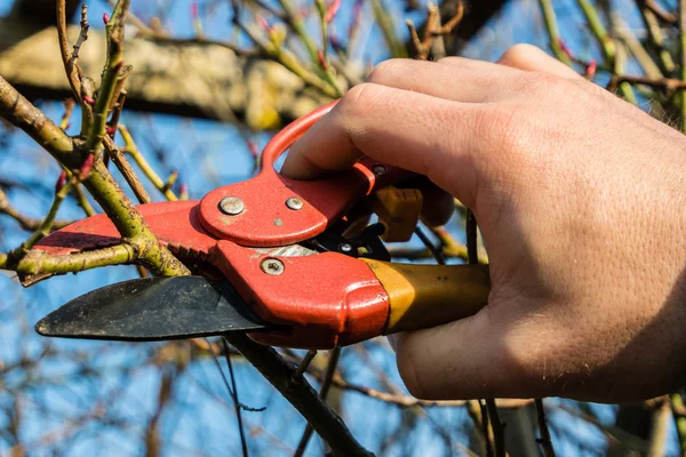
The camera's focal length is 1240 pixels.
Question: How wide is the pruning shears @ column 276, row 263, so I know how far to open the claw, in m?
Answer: roughly 0.065 m

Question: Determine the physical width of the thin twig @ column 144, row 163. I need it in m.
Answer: roughly 0.003 m

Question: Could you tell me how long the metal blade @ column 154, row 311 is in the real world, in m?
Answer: roughly 0.075 m

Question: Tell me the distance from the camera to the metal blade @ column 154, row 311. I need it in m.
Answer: roughly 0.374 m

